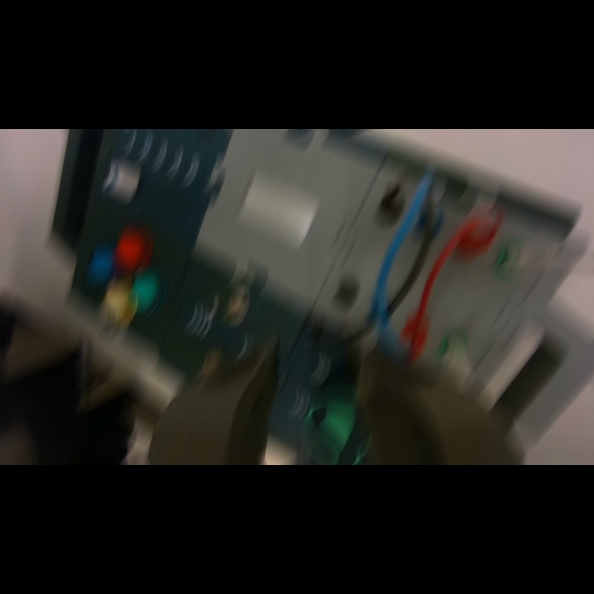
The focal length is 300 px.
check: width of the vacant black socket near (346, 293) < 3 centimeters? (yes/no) yes
